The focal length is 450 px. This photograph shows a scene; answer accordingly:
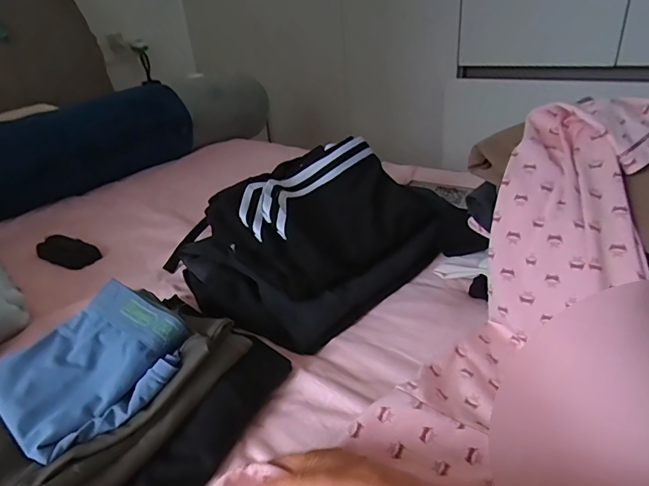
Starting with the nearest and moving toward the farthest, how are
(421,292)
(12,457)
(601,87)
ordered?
(12,457) < (421,292) < (601,87)

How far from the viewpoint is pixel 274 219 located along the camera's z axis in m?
0.52

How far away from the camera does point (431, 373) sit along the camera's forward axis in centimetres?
39.7

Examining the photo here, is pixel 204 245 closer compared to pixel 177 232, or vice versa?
pixel 204 245

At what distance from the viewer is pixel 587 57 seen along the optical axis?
49.07 inches

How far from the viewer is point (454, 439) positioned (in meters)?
0.34

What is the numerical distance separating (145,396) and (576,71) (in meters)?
1.44

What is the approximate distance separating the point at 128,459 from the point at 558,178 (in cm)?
43.2

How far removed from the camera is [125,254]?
70.2 centimetres

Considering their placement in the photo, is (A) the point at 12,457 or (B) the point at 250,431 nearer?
(A) the point at 12,457

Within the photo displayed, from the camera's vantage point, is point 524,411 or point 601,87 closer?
point 524,411

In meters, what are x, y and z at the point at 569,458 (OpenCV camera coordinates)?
(0.185, 0.163, 0.338)

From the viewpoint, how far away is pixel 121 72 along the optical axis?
1.77 meters

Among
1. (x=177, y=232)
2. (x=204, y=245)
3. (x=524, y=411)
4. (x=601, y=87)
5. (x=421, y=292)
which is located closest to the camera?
(x=524, y=411)

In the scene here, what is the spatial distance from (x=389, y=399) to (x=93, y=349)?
257 millimetres

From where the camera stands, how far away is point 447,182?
33.18 inches

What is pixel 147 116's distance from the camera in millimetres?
1058

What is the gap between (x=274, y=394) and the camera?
41.7 centimetres

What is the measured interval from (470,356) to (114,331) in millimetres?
324

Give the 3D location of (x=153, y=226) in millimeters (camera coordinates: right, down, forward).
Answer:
(-292, -28, 766)

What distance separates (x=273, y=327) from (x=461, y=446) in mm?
219

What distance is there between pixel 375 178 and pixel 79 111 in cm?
76.5

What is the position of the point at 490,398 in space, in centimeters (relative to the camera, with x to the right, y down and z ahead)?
(14.0, 13.2, 37.8)
